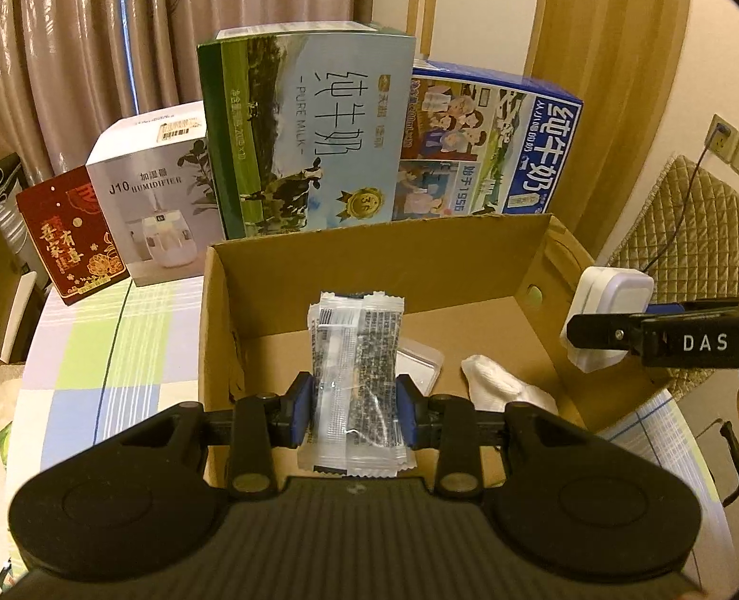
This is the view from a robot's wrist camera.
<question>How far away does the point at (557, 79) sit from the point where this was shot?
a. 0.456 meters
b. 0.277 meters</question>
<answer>a. 0.456 meters</answer>
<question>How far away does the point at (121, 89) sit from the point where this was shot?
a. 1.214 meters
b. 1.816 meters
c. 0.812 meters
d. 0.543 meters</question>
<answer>c. 0.812 meters</answer>
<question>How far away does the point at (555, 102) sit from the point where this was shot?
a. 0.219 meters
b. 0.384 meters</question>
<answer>b. 0.384 meters</answer>
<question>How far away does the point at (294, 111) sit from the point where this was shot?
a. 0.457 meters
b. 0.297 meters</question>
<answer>b. 0.297 meters</answer>
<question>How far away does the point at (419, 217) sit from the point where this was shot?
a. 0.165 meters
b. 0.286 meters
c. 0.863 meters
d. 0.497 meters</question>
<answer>d. 0.497 meters</answer>
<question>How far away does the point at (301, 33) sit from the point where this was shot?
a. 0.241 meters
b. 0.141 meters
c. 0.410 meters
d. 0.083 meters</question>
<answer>a. 0.241 meters</answer>
